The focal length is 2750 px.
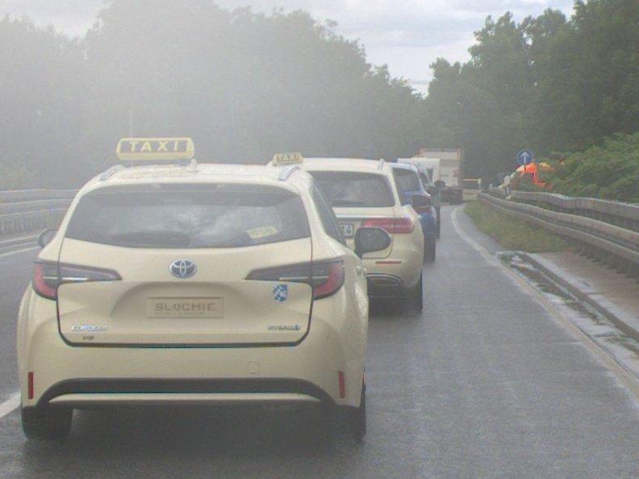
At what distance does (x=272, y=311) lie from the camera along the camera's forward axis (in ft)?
43.0

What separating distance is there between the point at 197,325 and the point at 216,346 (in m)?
0.14

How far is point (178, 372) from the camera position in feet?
42.8

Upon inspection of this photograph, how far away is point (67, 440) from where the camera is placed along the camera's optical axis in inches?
527

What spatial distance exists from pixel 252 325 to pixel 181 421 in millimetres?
607

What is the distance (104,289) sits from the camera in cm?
1312

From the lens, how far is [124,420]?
1309 cm

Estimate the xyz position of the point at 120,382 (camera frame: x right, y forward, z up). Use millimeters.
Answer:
(-942, 13077, -674)

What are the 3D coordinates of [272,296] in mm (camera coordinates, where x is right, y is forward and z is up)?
(-225, 13114, -273)

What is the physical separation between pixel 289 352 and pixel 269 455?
31.0 inches

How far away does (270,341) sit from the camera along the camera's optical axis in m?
13.0

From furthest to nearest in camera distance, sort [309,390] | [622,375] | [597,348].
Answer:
[597,348], [622,375], [309,390]

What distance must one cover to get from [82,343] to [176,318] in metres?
0.47

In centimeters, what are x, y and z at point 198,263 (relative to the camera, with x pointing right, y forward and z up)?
(-58, 1309, -11)

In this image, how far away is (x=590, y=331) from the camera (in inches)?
937

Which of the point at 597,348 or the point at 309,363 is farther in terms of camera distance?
the point at 597,348

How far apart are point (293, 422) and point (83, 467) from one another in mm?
1031

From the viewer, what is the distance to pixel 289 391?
13025 millimetres

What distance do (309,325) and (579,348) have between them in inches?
329

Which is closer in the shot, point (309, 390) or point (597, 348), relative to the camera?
point (309, 390)

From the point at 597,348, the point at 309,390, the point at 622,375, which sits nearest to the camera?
the point at 309,390

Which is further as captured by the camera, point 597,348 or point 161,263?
point 597,348

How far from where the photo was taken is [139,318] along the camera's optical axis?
1312 centimetres
